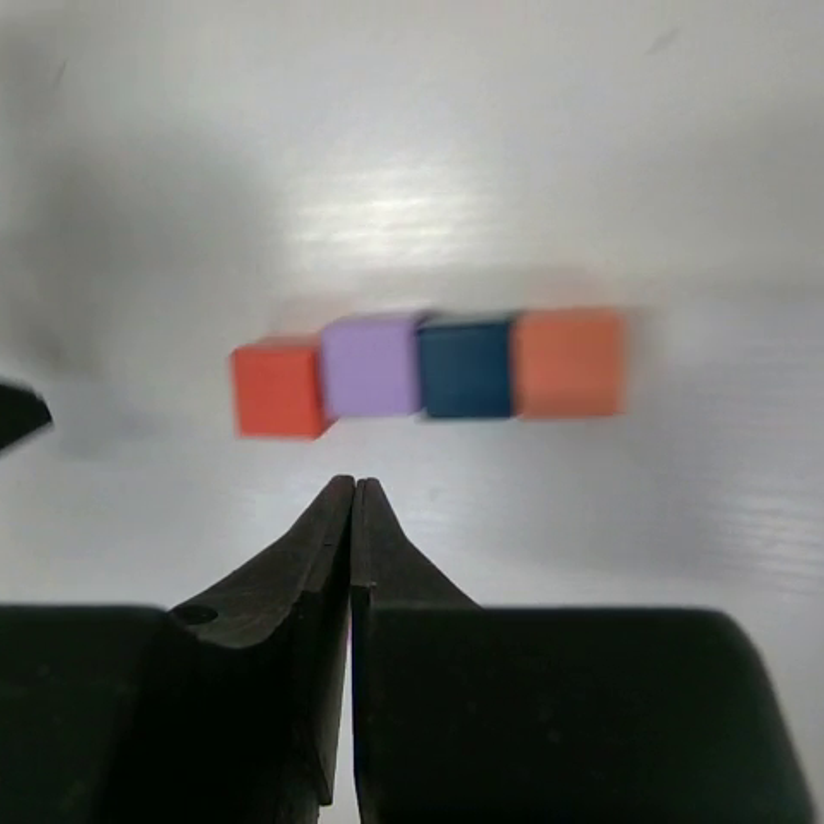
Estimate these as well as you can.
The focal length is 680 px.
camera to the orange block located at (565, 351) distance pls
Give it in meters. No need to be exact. ~0.19 meters
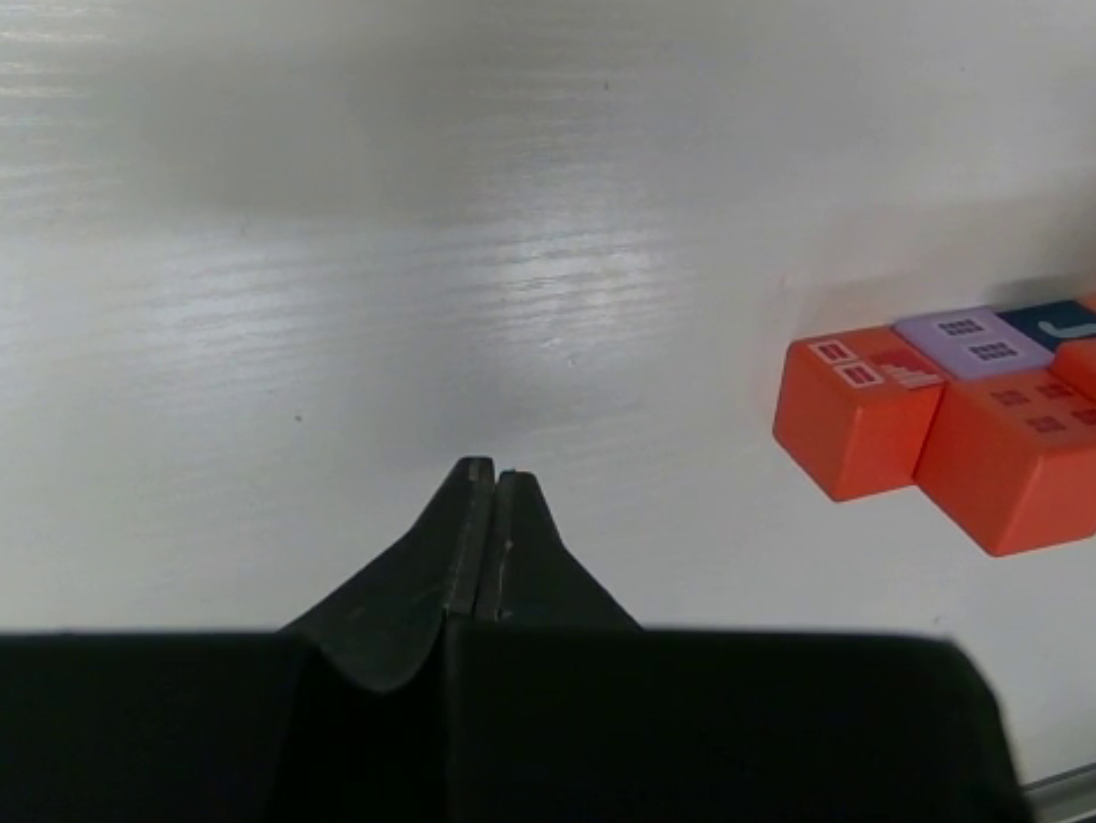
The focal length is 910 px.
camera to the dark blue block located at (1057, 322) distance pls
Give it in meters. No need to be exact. ~0.24 meters
